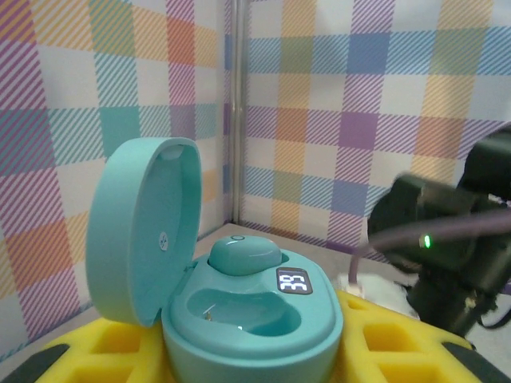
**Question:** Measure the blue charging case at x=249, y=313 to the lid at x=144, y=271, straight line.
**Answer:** 2.5cm

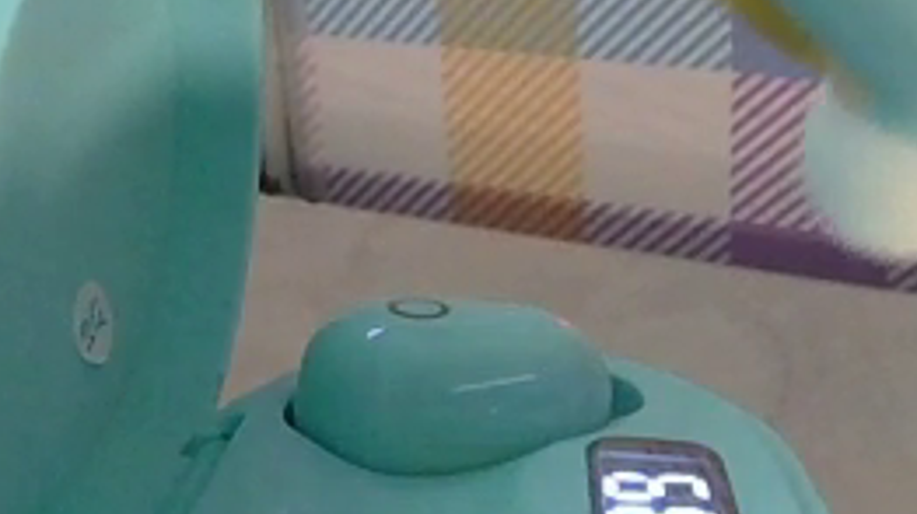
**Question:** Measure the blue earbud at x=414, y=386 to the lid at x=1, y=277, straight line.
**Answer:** 2.8cm

